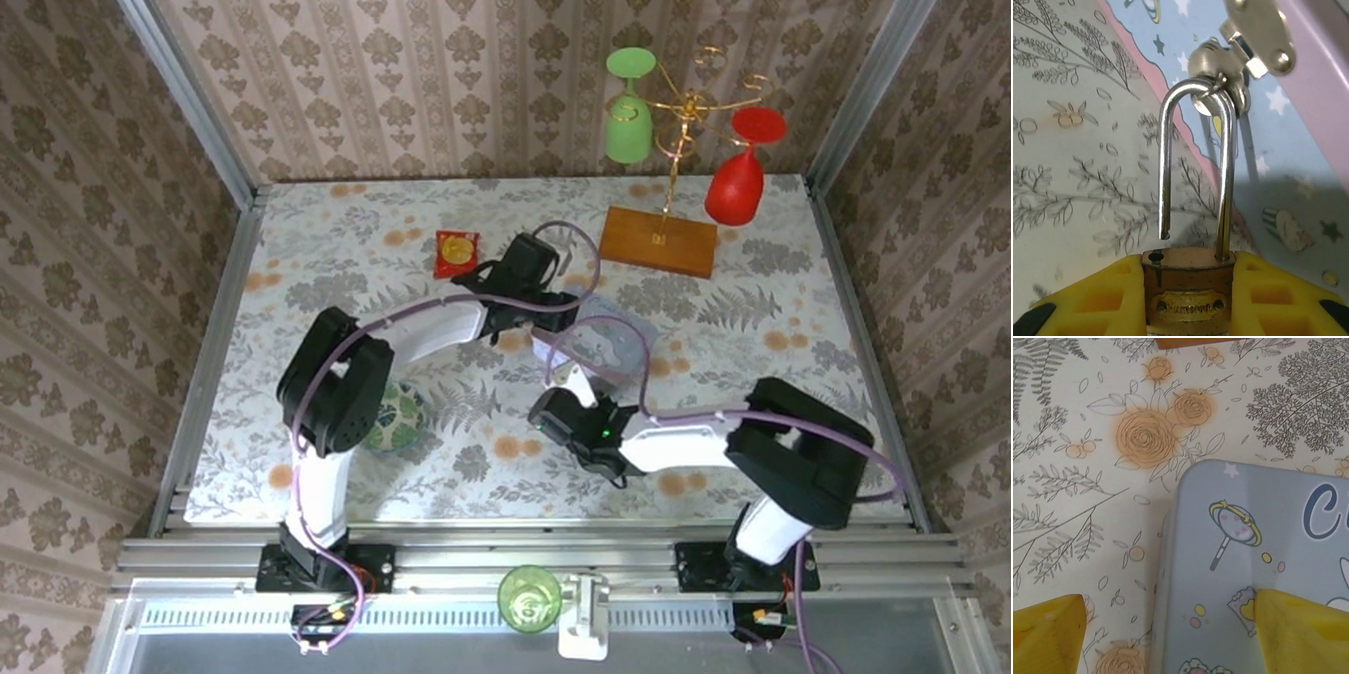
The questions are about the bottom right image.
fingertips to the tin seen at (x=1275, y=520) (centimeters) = 5
